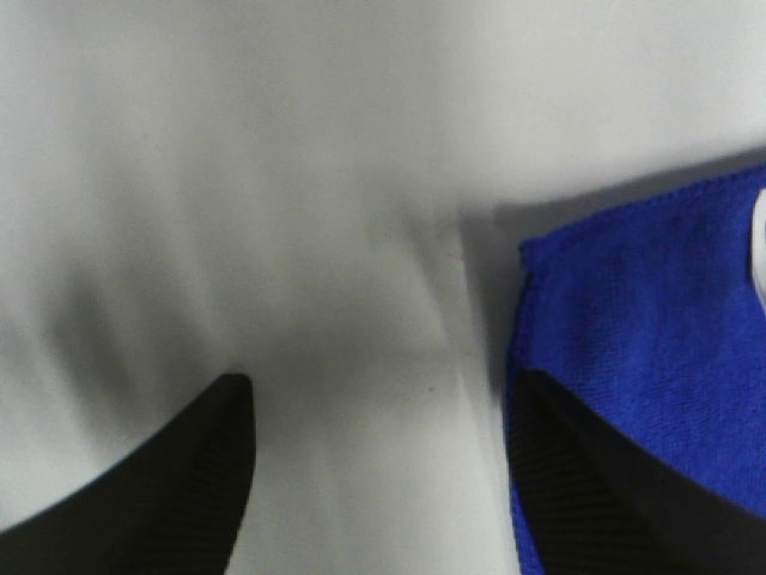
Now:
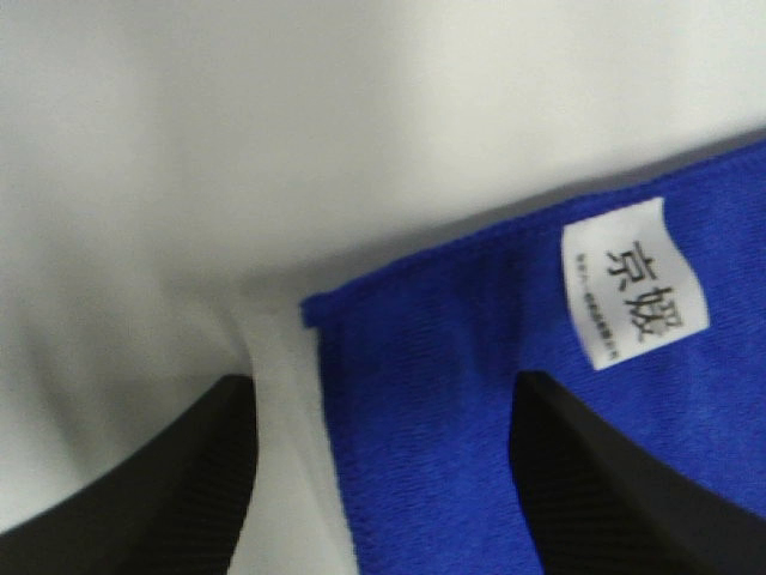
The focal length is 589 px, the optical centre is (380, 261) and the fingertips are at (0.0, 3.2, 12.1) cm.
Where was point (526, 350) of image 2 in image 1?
[701, 314]
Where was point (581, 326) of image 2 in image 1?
[759, 294]
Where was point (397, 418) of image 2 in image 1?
[566, 372]
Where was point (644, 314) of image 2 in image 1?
out of view
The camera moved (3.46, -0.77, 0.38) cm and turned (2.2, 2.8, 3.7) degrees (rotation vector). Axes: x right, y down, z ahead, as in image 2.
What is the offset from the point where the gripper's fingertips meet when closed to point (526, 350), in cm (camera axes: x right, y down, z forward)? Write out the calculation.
In image 1: (701, 314)
Lens distortion: small
Without the rotation = (701, 314) rotated by (-2.2, -2.8, -3.7) degrees = (669, 316)
Parallax in x = 669 - 526 = 143 px
Pixels from centre = 669 - 380 = 289 px
Depth = (focal length · move right - pixels from centre · move ahead) / parallax = (589 · 3.46 - 289 · 0.38) / 143 = (2037.94 - 109.82) / 143 = 1928.12 / 143 = 13.5 cm
Right of the camera = (x - centre x) · depth / focal length = (526 - 380) · 13.5 / 589 = 3.3 cm
Down from the camera = (y - centre y) · depth / focal length = (350 - 261) · 13.5 / 589 = 2.0 cm
Offset = (right, down, depth) - fingertips = (3.3, 2.0, 13.5) - (0.0, 3.2, 12.1) = (3.3, -1.2, 1.4) cm
Between the fingers? no
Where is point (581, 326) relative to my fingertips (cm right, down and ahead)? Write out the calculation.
In image 1: (759, 294)
Lens distortion: small
Without the rotation = (759, 294) rotated by (-2.2, -2.8, -3.7) degrees = (722, 292)
Parallax in x = 722 - 581 = 141 px
Pixels from centre = 722 - 380 = 342 px
Depth = (focal length · move right - pixels from centre · move ahead) / parallax = (589 · 3.46 - 342 · 0.38) / 141 = (2037.94 - 129.96) / 141 = 1907.98 / 141 = 13.5 cm
Right of the camera = (x - centre x) · depth / focal length = (581 - 380) · 13.5 / 589 = 4.6 cm
Down from the camera = (y - centre y) · depth / focal length = (326 - 261) · 13.5 / 589 = 1.5 cm
Offset = (right, down, depth) - fingertips = (4.6, 1.5, 13.5) - (0.0, 3.2, 12.1) = (4.6, -1.7, 1.4) cm
Between the fingers? no
